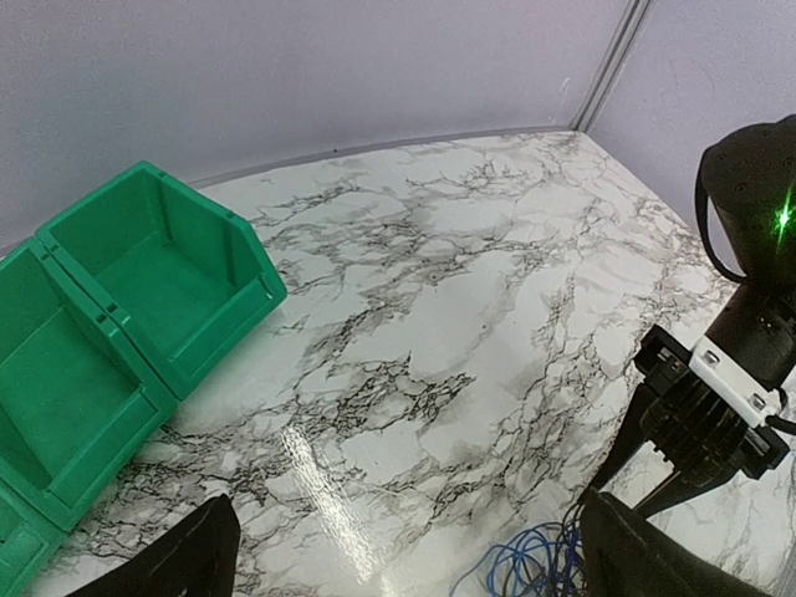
To be level with the green plastic three-compartment bin @ <131, 292>, the gripper must still advance 23 centimetres.
Relative to the end effector, the green plastic three-compartment bin @ <131, 292> falls on the left.
